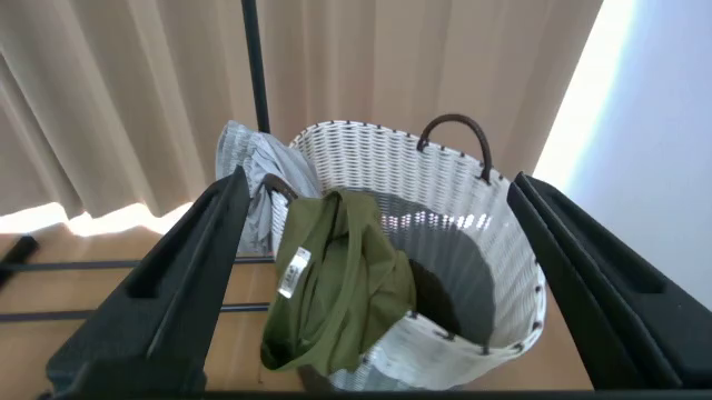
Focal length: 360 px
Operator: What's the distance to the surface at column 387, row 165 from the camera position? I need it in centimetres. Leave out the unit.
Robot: 74.5
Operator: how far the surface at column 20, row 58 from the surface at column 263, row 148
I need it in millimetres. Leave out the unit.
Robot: 743
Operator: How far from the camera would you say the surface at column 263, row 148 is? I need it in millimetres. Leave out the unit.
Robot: 487
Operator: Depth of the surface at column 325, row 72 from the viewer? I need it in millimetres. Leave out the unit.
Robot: 925
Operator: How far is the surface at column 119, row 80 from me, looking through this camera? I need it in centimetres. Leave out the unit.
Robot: 85.7
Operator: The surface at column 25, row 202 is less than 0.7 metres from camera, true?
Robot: no
